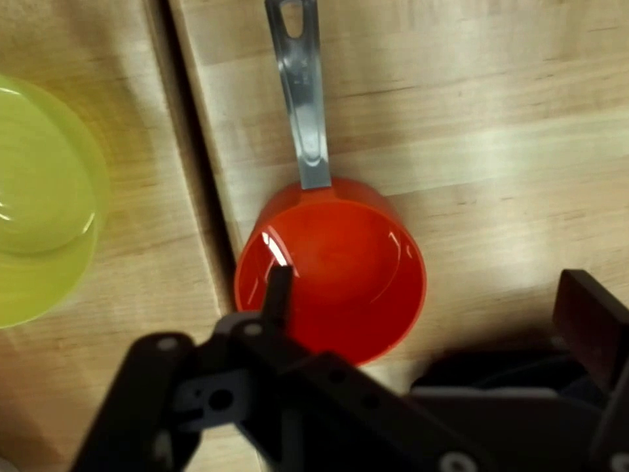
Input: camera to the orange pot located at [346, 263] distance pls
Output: 10 in
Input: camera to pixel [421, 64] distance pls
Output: 9 in
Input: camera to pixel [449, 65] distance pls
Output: 9 in
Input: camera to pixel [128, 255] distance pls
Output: 10 in
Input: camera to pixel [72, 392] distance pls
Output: 12 in
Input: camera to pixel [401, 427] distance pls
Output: 3 in
